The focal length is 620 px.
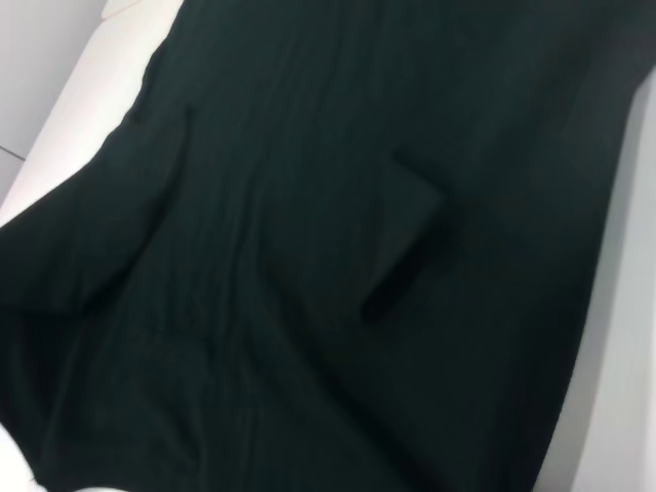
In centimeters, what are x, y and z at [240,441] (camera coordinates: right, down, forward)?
(-4.7, 9.6, 31.0)

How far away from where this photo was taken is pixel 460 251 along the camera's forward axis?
0.907 feet

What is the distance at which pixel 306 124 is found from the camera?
39.2 cm

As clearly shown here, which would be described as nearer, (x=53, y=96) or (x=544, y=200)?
(x=544, y=200)

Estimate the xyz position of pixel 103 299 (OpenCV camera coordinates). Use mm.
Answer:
(-176, 40, 477)

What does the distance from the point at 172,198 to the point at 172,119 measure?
94 mm

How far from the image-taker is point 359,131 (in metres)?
0.35

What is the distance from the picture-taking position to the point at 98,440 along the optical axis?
15.45 inches

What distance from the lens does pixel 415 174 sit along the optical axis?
0.30 metres

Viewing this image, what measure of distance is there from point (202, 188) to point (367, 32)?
16.1 centimetres

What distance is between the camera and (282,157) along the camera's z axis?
0.39 meters

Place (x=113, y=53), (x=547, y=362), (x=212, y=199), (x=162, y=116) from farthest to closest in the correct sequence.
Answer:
(x=113, y=53) → (x=162, y=116) → (x=212, y=199) → (x=547, y=362)

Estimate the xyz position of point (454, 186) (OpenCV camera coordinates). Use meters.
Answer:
(0.056, -0.028, 0.287)

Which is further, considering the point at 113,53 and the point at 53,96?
the point at 53,96

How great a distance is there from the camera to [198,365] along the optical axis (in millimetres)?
357

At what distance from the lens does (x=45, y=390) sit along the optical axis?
46.7 centimetres

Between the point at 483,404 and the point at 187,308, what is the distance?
0.701 feet

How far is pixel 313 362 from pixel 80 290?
0.29 m

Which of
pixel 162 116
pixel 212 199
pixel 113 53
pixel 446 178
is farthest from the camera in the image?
pixel 113 53

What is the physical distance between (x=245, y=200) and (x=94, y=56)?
1.714ft

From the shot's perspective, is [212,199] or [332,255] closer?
[332,255]

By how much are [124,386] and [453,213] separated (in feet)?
0.80

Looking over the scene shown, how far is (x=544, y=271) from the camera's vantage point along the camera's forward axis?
0.852 ft
